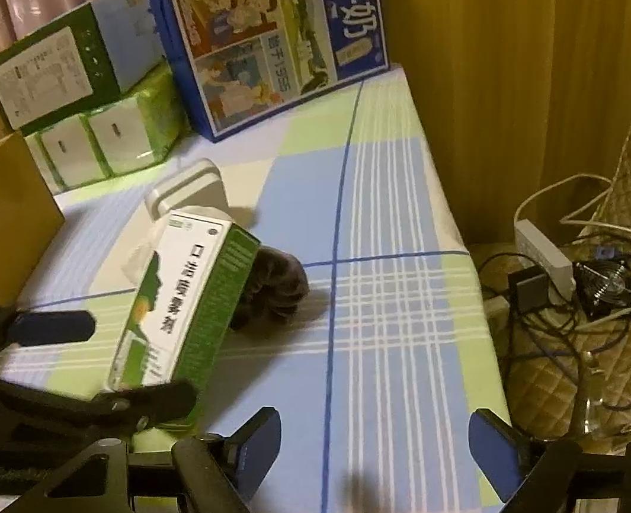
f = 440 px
Tell me the distance from the camera to the surface at (585,422). 34.9cm.
From where this photo was taken, how far away is the surface at (526,137)? 70.6cm.
Which is nearest the camera out of the surface at (297,505) and the surface at (508,294)? The surface at (297,505).
Between the surface at (461,502) and the surface at (508,294), what's the distance? 52.5cm.
Can you estimate how far the surface at (298,175) is from the surface at (585,422)? 36.7cm.
What's the camera's distance to the surface at (461,502)? 16.8cm.
When you look at this picture and think about how far things are from the camera, which would you say is nearer, the surface at (408,209) or the surface at (298,175)? The surface at (408,209).
